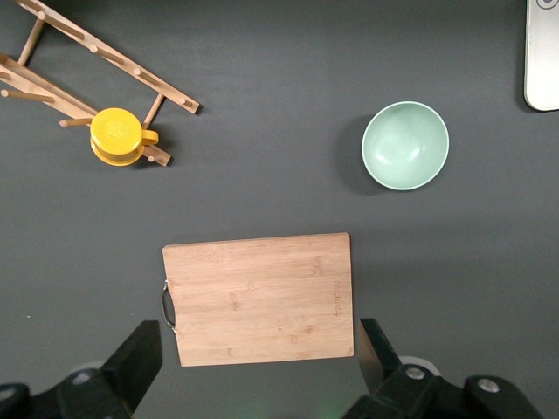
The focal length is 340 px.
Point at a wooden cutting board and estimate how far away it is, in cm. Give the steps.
Pixel: (260, 300)
Opposite edges: (174, 306), (351, 294)
Apparent size = √((351 − 174)² + (306 − 294)²) = 177 px
Physical size ≈ 32.4 cm
Depth = focal length × physical size ÷ apparent size = 340 × 32.4 ÷ 177 = 62.2 cm
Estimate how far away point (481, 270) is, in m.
0.614
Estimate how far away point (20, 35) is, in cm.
54.4
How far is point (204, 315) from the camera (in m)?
0.623
